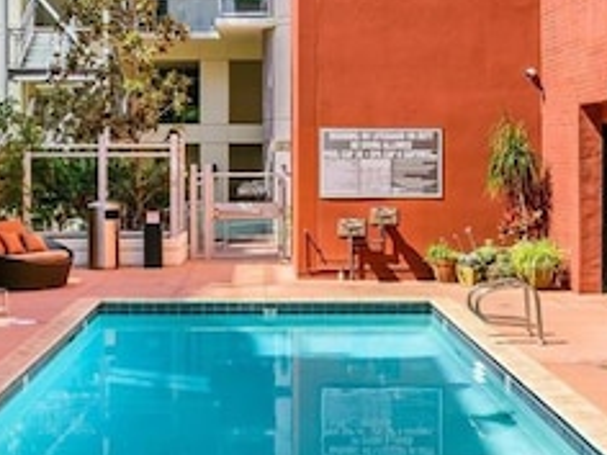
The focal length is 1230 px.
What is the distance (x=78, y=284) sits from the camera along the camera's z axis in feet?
54.1

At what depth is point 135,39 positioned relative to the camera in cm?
1958

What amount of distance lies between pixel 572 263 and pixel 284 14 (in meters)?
13.9

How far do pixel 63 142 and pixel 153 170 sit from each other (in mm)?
1741

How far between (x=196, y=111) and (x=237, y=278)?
48.9ft

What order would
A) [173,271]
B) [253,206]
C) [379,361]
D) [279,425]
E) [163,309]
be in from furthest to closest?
[253,206]
[173,271]
[163,309]
[379,361]
[279,425]

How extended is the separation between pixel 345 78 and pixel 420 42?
3.68ft

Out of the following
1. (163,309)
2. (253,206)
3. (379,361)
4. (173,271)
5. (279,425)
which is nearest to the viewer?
(279,425)

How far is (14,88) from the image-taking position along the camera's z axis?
28.1m

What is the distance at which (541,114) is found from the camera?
16.5 meters

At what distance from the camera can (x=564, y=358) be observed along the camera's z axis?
34.0ft

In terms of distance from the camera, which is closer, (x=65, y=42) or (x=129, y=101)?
(x=129, y=101)

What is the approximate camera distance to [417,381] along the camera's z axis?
11020 millimetres

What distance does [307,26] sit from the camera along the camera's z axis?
16506 millimetres

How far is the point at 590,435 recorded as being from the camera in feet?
24.7

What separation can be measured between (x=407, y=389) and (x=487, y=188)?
6331mm

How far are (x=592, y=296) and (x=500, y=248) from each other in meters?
1.81

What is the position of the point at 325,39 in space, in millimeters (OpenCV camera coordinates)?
(294, -2542, 16522)

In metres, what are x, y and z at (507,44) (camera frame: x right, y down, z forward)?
(2.77, -2.48, 16.60)

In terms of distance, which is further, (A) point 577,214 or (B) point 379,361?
(A) point 577,214

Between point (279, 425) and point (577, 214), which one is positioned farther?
point (577, 214)

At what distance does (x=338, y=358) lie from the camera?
12268mm

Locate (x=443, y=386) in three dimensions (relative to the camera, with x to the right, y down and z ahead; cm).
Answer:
(120, 136, 1069)
